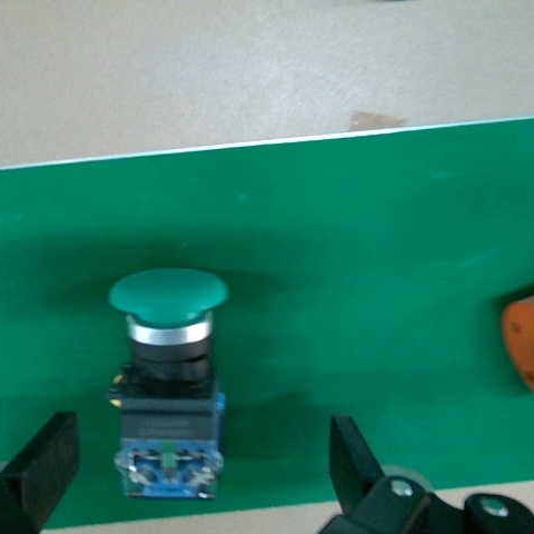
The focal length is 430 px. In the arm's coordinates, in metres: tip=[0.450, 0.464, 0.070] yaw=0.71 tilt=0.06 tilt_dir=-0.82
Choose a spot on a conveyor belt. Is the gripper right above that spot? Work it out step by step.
Conveyor belt: pixel (378, 335)
Going straight down, the gripper lands at: (208, 425)
Offset right in the image ~ 0.066 m
Offset up in the image ~ 0.033 m
Image right, in the arm's axes = (cos(yaw), sin(yaw)) = (cos(0.71), sin(0.71)) = (0.758, 0.652)
Image up, in the arm's axes = (-sin(yaw), cos(yaw)) = (-0.652, 0.758)
Move = offset right * image right + offset up * image up = 0.066 * (0.758, 0.652) + 0.033 * (-0.652, 0.758) = (0.029, 0.068) m
Goal = tip + move = (0.450, 0.464) + (0.029, 0.068) = (0.479, 0.532) m
Distance to move = sqrt(0.029**2 + 0.068**2) = 0.074 m
Lined up (within 0.02 m)? 0.074 >= 0.02, so no
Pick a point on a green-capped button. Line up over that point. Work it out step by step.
Green-capped button: pixel (168, 379)
Going straight down, the gripper lands at: (208, 425)
Offset right in the image ~ -0.012 m
Offset up in the image ~ 0.027 m
Image right, in the arm's axes = (cos(yaw), sin(yaw)) = (cos(0.71), sin(0.71)) = (0.758, 0.652)
Image up, in the arm's axes = (-sin(yaw), cos(yaw)) = (-0.652, 0.758)
Move = offset right * image right + offset up * image up = -0.012 * (0.758, 0.652) + 0.027 * (-0.652, 0.758) = (-0.027, 0.013) m
Goal = tip + move = (0.450, 0.464) + (-0.027, 0.013) = (0.423, 0.477) m
Distance to move = sqrt((-0.027)**2 + 0.013**2) = 0.030 m
Lined up before the move (within 0.02 m)? 0.030 >= 0.02, so no
